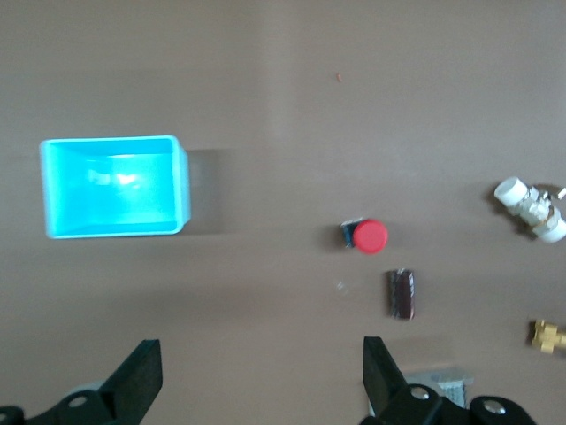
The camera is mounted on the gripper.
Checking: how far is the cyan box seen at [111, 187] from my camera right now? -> 44.2 cm
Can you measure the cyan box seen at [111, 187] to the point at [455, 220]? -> 45.7 cm
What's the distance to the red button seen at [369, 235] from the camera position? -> 38.0 cm
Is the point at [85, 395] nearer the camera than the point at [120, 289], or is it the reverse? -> The point at [85, 395]
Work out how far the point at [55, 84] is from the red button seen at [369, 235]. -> 43.3 cm
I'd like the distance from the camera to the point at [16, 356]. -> 44.7 cm
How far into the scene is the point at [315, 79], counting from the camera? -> 44.5 cm
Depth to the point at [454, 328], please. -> 47.0 cm
